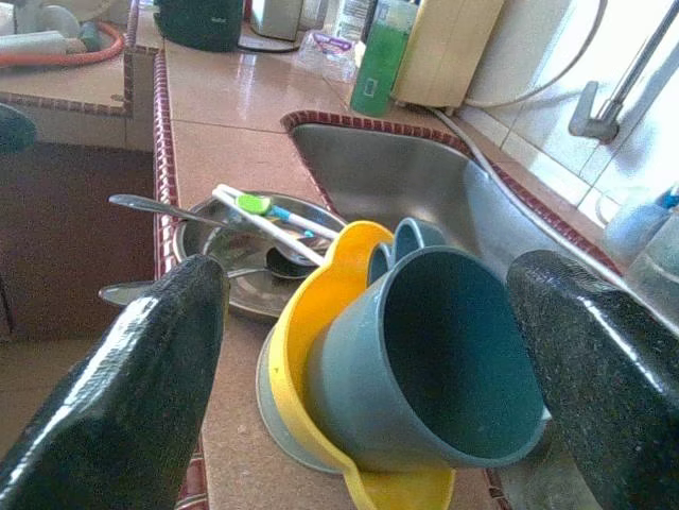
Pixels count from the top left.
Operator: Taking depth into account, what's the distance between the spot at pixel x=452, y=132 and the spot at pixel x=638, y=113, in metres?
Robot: approximately 0.273 metres
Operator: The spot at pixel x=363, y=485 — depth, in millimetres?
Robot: approximately 177 millimetres
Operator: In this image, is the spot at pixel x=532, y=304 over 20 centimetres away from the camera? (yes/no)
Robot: no
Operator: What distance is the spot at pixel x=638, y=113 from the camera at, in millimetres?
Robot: approximately 531 millimetres
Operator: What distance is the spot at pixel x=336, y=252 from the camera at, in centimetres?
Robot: approximately 22.3 centimetres
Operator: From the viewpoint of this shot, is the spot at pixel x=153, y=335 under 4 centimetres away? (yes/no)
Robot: no
